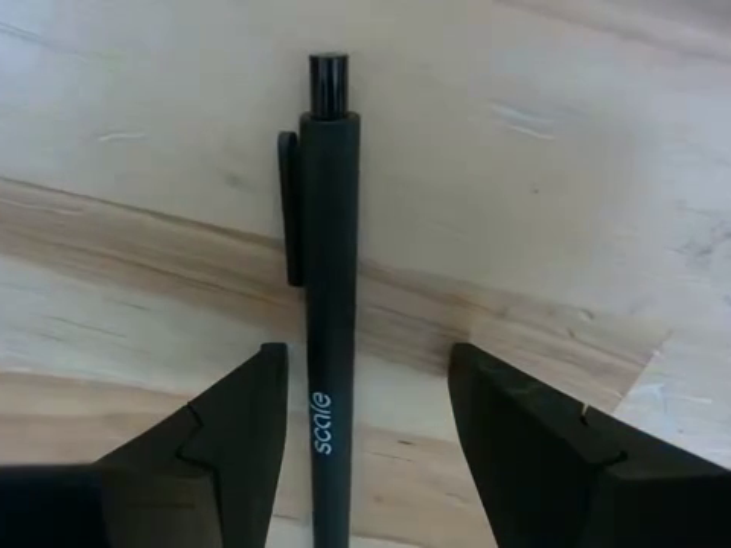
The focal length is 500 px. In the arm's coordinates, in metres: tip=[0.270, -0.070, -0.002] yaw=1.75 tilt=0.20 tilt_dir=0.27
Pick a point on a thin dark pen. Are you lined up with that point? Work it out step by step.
Thin dark pen: at (332, 274)
Going straight down, the gripper lands at: (366, 335)
Error right in the picture ≈ -0.008 m
Error up in the picture ≈ 0.022 m
Picture right, in the arm's axes = (cos(yaw), sin(yaw)) = (cos(1.75), sin(1.75)) = (-0.178, 0.984)
Picture up, in the arm's axes = (-sin(yaw), cos(yaw)) = (-0.984, -0.178)
Move = error right × picture right + error up × picture up = -0.008 × (-0.178, 0.984) + 0.022 × (-0.984, -0.178) = (-0.020, -0.012) m
New position = tip + move = (0.270, -0.070) + (-0.020, -0.012) = (0.250, -0.082) m
Length of the move = √((-0.020)² + (-0.012)²) = 0.023 m
Lined up (within 0.02 m)? 0.023 ≥ 0.02, so no
